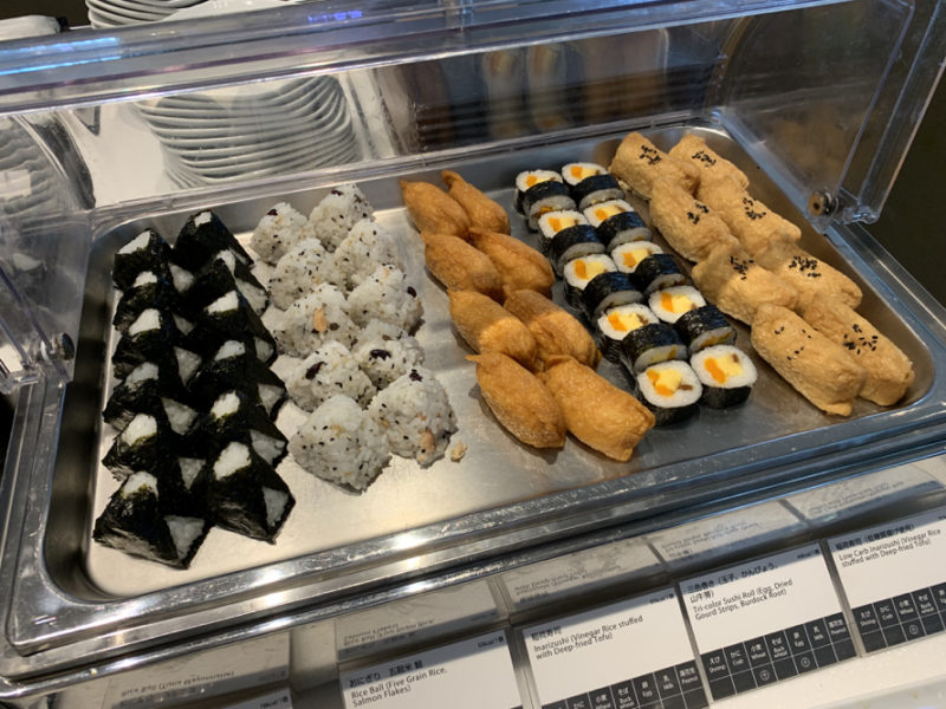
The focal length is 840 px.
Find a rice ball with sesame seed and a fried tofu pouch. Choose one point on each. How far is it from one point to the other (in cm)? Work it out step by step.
Rice ball with sesame seed: pixel (341, 444), depth: about 50.1 cm
Fried tofu pouch: pixel (808, 359), depth: about 54.9 cm
Offset in the image plane: about 30.3 cm
Depth offset = 54.9 - 50.1 = 4.8 cm
Distance = sqrt(offset in the image plane^2 + depth offset^2) = sqrt(30.3^2 + 4.8^2) = 30.7 cm
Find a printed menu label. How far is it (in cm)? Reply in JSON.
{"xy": [766, 620], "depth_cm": 50.8}
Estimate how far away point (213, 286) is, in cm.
57.3
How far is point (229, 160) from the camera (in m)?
0.643
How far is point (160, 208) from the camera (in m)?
0.643
